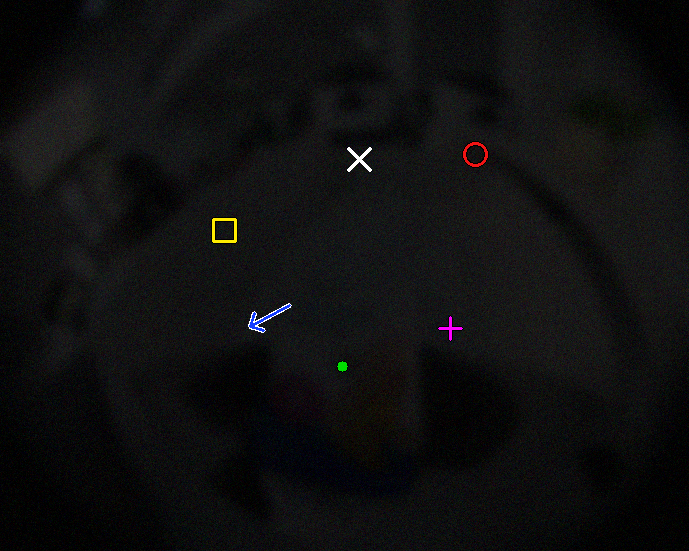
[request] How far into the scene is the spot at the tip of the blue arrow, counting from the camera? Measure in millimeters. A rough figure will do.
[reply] 124
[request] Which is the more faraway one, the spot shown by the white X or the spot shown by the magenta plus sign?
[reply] spot shown by the white X
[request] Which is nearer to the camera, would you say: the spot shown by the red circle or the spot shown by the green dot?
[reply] spot shown by the green dot
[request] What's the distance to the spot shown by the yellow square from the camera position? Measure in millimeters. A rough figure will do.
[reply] 113
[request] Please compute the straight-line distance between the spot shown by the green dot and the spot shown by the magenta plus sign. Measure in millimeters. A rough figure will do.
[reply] 87
